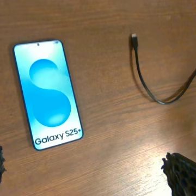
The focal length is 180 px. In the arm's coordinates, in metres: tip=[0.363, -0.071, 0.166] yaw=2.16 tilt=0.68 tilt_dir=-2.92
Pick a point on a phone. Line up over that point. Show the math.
Phone: at (48, 93)
Going straight down, the gripper lands at: (53, 140)
Offset right in the picture ≈ -0.011 m
Offset up in the picture ≈ 0.069 m
Picture right, in the arm's axes = (cos(yaw), sin(yaw)) = (cos(2.16), sin(2.16)) = (-0.556, 0.831)
Picture up, in the arm's axes = (-sin(yaw), cos(yaw)) = (-0.831, -0.556)
Move = offset right × picture right + offset up × picture up = -0.011 × (-0.556, 0.831) + 0.069 × (-0.831, -0.556) = (-0.051, -0.048) m
Target = tip + move = (0.363, -0.071) + (-0.051, -0.048) = (0.312, -0.119) m
Length of the move = √((-0.051)² + (-0.048)²) = 0.070 m
Already lined up (within 0.02 m)? 0.070 ≥ 0.02, so no
